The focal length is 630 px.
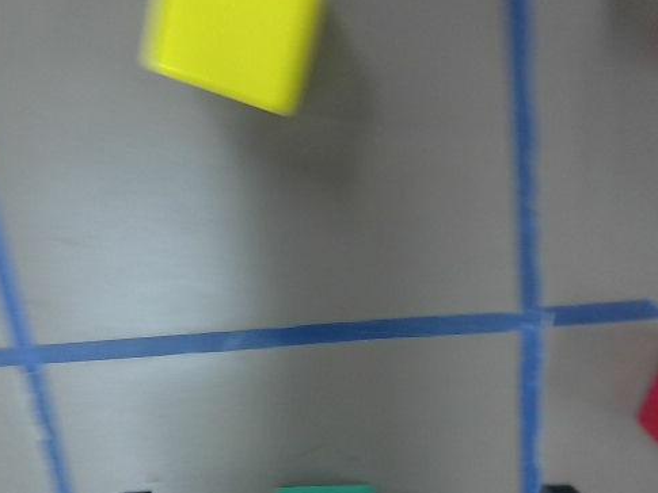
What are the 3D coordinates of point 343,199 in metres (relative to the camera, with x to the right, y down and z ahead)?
(0.007, -0.021, 0.284)

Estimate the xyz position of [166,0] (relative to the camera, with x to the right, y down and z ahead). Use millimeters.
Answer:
(-56, -84, 217)

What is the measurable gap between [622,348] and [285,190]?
0.17 m

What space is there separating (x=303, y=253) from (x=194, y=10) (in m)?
0.12

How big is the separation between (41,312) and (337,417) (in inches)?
6.03

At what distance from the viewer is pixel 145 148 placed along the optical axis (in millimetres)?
278

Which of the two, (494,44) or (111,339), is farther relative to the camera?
(111,339)

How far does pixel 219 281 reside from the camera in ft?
0.96

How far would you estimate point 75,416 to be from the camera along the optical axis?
0.31 meters

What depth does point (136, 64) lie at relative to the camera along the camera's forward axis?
0.27 m

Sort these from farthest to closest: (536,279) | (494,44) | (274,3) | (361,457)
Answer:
(361,457) → (536,279) → (494,44) → (274,3)

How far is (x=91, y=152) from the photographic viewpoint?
0.915 feet

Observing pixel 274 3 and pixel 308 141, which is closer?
pixel 274 3

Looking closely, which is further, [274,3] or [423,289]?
[423,289]

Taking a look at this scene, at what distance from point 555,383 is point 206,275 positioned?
0.17 meters

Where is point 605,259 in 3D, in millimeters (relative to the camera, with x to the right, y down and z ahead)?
(124, 6, 290)

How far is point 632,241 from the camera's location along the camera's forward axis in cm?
28.8

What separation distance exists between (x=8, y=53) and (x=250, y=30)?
4.84 inches

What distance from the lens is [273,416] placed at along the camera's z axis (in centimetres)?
30.8

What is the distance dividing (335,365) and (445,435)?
0.07m

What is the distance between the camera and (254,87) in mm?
224

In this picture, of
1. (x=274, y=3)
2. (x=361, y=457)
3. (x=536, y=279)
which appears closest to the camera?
(x=274, y=3)

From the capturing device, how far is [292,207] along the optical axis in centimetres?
28.4
